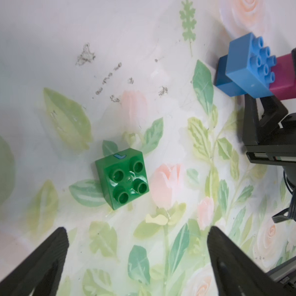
The left/right displacement of the light-blue studded brick at pixel [248, 68] relative to the tool tip is 9.7 centimetres to the right.
In the end effector frame, the vertical misalignment between the approach axis and the green four-stud brick at pixel [122, 178] is 1.6 centimetres up.
Taken left-right from the claw, the green four-stud brick at pixel [122, 178] is located 1.2 centimetres to the left.
The picture puts the green four-stud brick at pixel [122, 178] at a depth of 11.5 centimetres.
The forward offset of the light-blue studded brick at pixel [248, 68] from the gripper's fingertips along the tool axis is 9.6 centimetres.
